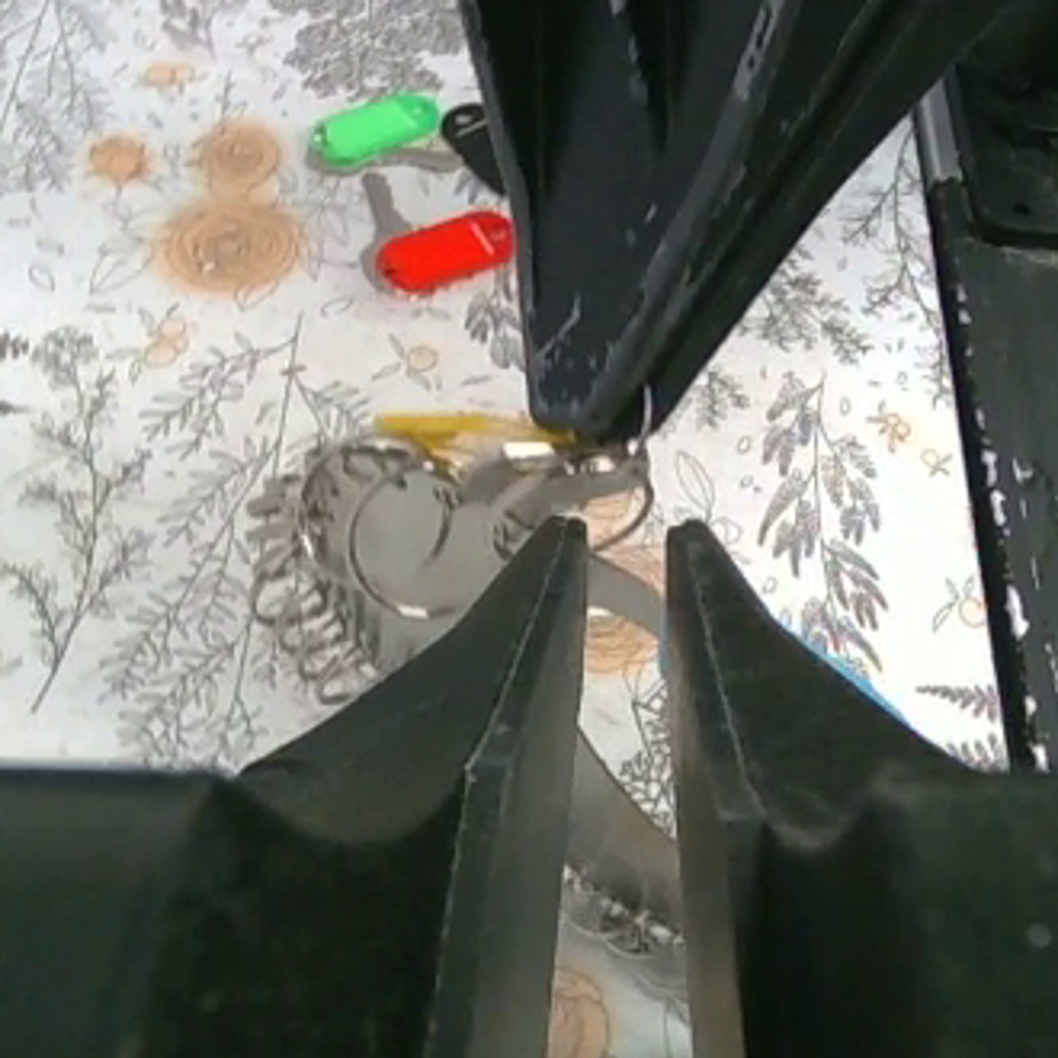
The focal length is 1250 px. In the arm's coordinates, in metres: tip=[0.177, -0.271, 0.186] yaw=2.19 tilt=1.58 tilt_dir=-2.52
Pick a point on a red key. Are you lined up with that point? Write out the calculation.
Red key: pixel (466, 245)
Where the gripper would land, going straight down: (552, 961)
Gap right in the picture ≈ -0.038 m
Gap up in the picture ≈ 0.214 m
Picture right, in the arm's axes = (cos(yaw), sin(yaw)) = (cos(2.19), sin(2.19)) = (-0.580, 0.814)
Picture up, in the arm's axes = (-sin(yaw), cos(yaw)) = (-0.814, -0.580)
Move = gap right × picture right + gap up × picture up = -0.038 × (-0.580, 0.814) + 0.214 × (-0.814, -0.580) = (-0.152, -0.155) m
Goal = tip + move = (0.177, -0.271) + (-0.152, -0.155) = (0.025, -0.426) m
Length of the move = √((-0.152)² + (-0.155)²) = 0.217 m
Lined up (within 0.02 m)? 0.217 ≥ 0.02, so no
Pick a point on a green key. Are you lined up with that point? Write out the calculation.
Green key: pixel (389, 123)
Where the gripper would land, going straight down: (552, 961)
Gap right in the picture ≈ -0.070 m
Gap up in the picture ≈ 0.269 m
Picture right, in the arm's axes = (cos(yaw), sin(yaw)) = (cos(2.19), sin(2.19)) = (-0.580, 0.814)
Picture up, in the arm's axes = (-sin(yaw), cos(yaw)) = (-0.814, -0.580)
Move = gap right × picture right + gap up × picture up = -0.070 × (-0.580, 0.814) + 0.269 × (-0.814, -0.580) = (-0.178, -0.213) m
Goal = tip + move = (0.177, -0.271) + (-0.178, -0.213) = (-0.001, -0.484) m
Length of the move = √((-0.178)² + (-0.213)²) = 0.278 m
Lined up (within 0.02 m)? 0.278 ≥ 0.02, so no
